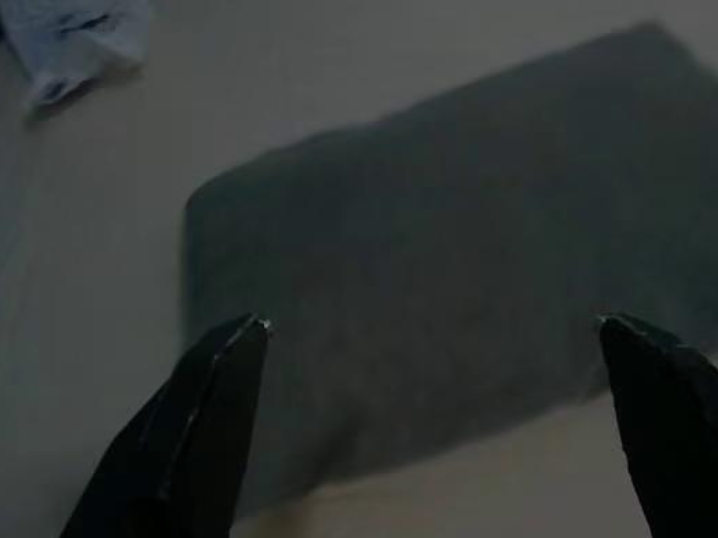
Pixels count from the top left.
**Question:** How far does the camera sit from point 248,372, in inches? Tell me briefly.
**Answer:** The distance between the lens and point 248,372 is 4.0 in.

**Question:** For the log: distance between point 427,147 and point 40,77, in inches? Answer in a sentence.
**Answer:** The vector from point 427,147 to point 40,77 has a length of 18.0 in.

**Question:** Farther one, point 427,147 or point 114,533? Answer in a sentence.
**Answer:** Between point 427,147 and point 114,533, the greater distance from the camera belongs to point 427,147.

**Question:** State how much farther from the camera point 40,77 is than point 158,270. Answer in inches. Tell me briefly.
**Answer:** The range offset of point 40,77 beyond point 158,270 is 7.2 in.

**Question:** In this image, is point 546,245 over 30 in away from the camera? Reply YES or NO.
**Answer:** NO

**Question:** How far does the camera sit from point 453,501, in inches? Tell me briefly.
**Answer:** The image puts point 453,501 at a depth of 12.2 in.

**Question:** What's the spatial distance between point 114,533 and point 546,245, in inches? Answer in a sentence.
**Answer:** In the real scene, point 114,533 and point 546,245 are separated by 12.7 in, point to point.

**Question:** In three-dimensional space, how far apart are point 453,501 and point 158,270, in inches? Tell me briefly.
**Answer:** Between point 453,501 and point 158,270, the distance is 11.3 in.

